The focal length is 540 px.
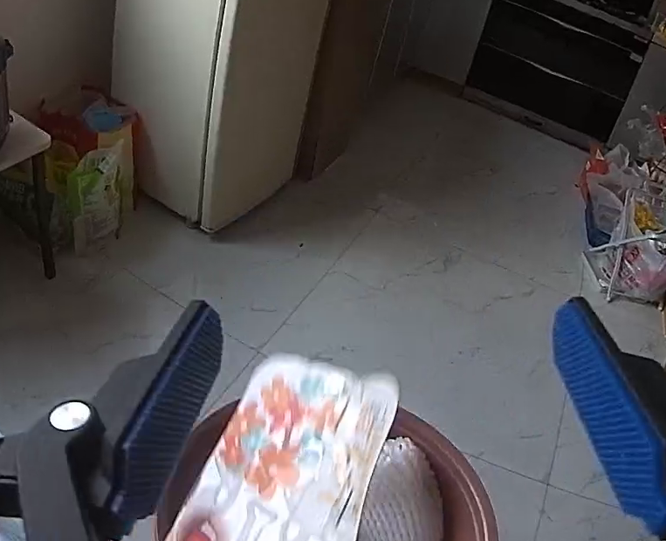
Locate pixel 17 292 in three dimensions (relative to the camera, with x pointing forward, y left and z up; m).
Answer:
(1.280, 0.852, -0.096)

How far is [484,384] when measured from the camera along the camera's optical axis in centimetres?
140.8

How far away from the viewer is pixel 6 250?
1365 mm

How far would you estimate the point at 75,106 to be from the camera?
1.49 metres

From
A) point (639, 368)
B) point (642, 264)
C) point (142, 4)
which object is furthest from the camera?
point (642, 264)

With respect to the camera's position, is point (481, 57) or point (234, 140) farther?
point (481, 57)

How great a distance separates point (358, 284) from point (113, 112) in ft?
2.96

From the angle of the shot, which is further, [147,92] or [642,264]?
[642,264]

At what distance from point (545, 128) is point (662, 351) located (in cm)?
166.9

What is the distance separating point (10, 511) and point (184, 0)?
1377 millimetres

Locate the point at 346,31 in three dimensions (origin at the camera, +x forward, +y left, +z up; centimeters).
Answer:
(165.2, -3.4, 78.2)

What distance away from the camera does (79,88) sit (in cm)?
154.3

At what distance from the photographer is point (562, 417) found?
1.35 metres

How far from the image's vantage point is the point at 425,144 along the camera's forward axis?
2403mm

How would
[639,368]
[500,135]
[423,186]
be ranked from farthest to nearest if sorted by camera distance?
[500,135] > [423,186] > [639,368]

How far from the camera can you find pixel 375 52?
213.7 centimetres

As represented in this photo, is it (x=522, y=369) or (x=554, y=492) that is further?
(x=522, y=369)

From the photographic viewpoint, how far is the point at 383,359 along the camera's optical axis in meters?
1.42

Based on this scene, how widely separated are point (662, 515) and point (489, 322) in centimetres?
158.4

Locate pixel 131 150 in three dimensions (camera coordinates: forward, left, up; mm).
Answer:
(1498, 607, 335)

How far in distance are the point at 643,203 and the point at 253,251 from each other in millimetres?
1414

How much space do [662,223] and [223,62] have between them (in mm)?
1618

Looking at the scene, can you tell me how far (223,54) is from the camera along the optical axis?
1.24 meters
